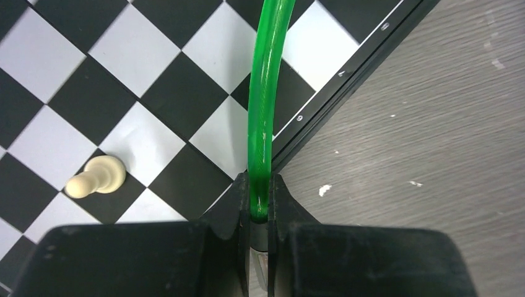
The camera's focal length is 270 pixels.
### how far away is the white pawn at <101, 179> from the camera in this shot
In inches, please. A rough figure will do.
The camera is separated from the white pawn at <101, 179> by 5 in.

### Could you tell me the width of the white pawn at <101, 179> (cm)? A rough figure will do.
In reality, the white pawn at <101, 179> is 3 cm wide.

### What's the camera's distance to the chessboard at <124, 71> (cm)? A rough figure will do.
In camera coordinates, the chessboard at <124, 71> has a depth of 15 cm.

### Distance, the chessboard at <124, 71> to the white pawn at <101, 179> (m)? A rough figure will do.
The real-world distance between the chessboard at <124, 71> and the white pawn at <101, 179> is approximately 0.06 m.

